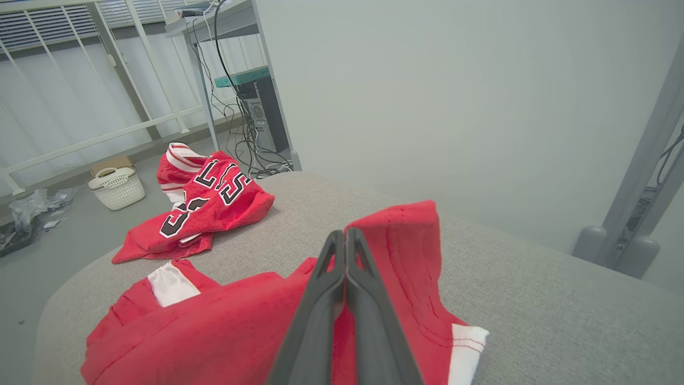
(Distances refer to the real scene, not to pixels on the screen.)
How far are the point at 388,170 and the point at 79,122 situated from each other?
2169mm

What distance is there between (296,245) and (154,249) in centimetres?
18.8

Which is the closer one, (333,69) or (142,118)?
(333,69)

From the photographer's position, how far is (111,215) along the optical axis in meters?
1.290

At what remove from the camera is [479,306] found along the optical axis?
235 millimetres

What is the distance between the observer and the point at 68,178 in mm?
1659

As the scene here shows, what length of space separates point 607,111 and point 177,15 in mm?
1586

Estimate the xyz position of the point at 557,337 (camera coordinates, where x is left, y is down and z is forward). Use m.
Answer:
(-0.170, 0.115, 0.204)

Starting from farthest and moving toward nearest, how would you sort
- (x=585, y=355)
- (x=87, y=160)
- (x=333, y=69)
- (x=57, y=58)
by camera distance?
(x=87, y=160) → (x=57, y=58) → (x=333, y=69) → (x=585, y=355)

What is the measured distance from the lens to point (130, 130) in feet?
6.298

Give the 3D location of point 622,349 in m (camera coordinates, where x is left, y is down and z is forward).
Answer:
(-0.213, 0.120, 0.190)

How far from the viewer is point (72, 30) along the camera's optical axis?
153.4 cm

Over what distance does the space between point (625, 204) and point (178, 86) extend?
2.588m

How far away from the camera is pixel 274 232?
36.4cm

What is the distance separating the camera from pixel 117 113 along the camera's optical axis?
185.5 centimetres

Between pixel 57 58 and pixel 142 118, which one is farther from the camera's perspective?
pixel 142 118

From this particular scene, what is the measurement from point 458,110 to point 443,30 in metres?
0.151

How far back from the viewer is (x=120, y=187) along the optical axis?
1.317 metres

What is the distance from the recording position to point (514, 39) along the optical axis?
16.53 inches

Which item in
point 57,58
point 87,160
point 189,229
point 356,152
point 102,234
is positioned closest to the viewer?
point 189,229

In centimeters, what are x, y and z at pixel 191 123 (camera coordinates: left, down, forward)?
(128.3, -57.6, 223.0)

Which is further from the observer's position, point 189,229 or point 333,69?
point 333,69

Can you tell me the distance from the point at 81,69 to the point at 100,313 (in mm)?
2175
